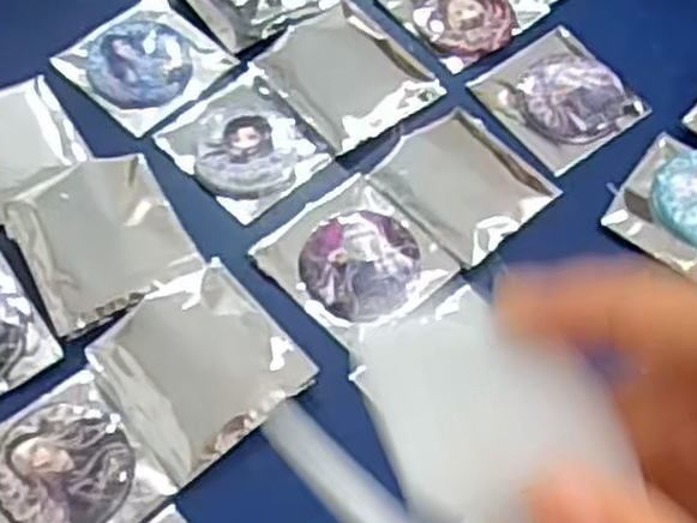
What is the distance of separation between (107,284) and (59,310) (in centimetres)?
3.1

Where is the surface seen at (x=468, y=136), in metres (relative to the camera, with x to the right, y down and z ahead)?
(0.083, -0.087, 0.644)

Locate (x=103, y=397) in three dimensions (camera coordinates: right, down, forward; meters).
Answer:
(-0.139, 0.077, 0.533)

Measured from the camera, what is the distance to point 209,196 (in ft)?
2.003

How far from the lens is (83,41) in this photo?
679 millimetres

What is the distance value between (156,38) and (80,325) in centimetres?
23.5

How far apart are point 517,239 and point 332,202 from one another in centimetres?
12.2

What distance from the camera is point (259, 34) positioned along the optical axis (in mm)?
684

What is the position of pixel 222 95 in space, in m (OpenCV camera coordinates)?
(-0.089, -0.118, 0.664)

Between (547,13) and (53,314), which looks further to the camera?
(547,13)

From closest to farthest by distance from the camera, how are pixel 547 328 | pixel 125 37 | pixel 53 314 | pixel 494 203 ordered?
pixel 547 328 → pixel 53 314 → pixel 494 203 → pixel 125 37

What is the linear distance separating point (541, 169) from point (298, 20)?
0.205 meters

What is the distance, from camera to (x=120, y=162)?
1.974 feet

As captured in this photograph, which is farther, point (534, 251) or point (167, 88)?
point (167, 88)

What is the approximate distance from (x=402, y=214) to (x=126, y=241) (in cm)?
17.6

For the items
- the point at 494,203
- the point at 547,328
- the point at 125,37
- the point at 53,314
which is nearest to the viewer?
the point at 547,328

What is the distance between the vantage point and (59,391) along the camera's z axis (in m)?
0.535

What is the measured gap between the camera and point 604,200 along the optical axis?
0.625 m

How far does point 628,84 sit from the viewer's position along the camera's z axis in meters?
0.675

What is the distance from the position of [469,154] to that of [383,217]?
0.084 meters

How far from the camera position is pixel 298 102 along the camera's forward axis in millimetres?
646

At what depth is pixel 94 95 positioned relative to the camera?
655mm

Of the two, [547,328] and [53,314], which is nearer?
[547,328]
